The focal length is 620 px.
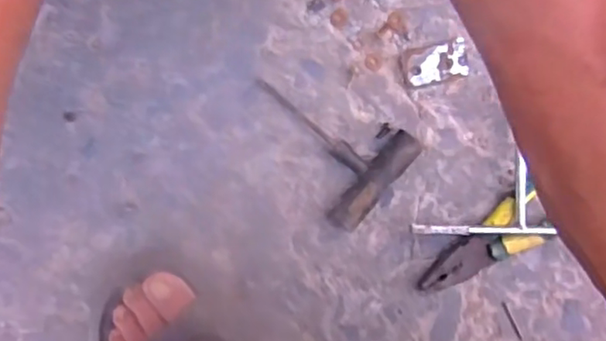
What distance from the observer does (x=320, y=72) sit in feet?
1.71

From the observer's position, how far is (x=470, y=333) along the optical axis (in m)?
0.55

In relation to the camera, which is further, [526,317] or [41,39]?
[526,317]

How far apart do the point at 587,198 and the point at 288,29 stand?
32.3cm

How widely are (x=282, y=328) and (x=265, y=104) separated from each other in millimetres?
195

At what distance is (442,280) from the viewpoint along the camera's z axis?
0.53 meters

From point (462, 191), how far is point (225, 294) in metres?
0.22

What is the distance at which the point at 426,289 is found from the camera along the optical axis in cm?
53.4

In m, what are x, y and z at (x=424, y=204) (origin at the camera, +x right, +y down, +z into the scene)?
(0.106, 0.029, 0.539)

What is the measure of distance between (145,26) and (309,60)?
0.462 ft

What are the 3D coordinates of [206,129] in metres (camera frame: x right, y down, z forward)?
(-0.083, -0.035, 0.524)

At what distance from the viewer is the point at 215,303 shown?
1.754 ft

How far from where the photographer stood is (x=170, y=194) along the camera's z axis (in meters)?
0.52

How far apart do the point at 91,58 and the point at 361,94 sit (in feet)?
0.75

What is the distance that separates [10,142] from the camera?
1.645ft

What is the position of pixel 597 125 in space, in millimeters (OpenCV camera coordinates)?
(114, -17, 240)

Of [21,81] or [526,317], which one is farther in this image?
[526,317]

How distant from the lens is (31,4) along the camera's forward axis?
10.65 inches

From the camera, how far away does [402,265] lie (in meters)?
0.54

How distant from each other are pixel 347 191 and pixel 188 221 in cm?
13.9
